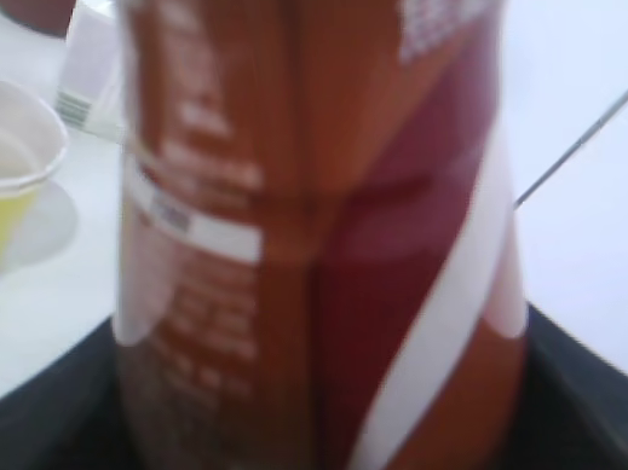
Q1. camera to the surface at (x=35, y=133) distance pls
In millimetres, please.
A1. 282

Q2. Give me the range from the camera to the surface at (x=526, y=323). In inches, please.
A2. 3.8

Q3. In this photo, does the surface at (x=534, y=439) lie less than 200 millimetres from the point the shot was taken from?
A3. yes

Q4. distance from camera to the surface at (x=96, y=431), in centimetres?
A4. 8.0

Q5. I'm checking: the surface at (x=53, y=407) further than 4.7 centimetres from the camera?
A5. yes

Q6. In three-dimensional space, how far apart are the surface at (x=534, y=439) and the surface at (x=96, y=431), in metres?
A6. 0.060

